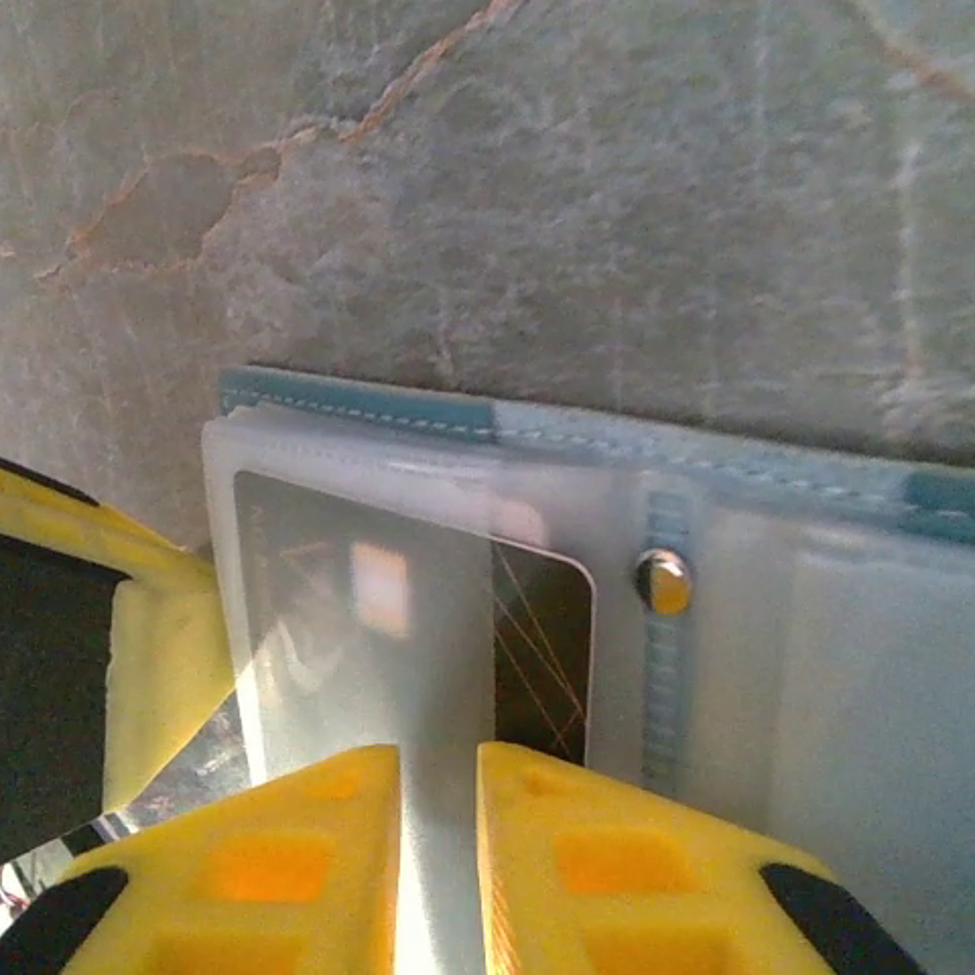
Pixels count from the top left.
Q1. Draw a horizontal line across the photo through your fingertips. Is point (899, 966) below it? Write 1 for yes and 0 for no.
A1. 1

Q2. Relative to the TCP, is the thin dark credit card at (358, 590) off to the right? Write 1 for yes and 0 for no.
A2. 0

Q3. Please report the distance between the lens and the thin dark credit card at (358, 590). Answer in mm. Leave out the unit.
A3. 102

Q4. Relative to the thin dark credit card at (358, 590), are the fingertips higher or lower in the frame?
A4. lower

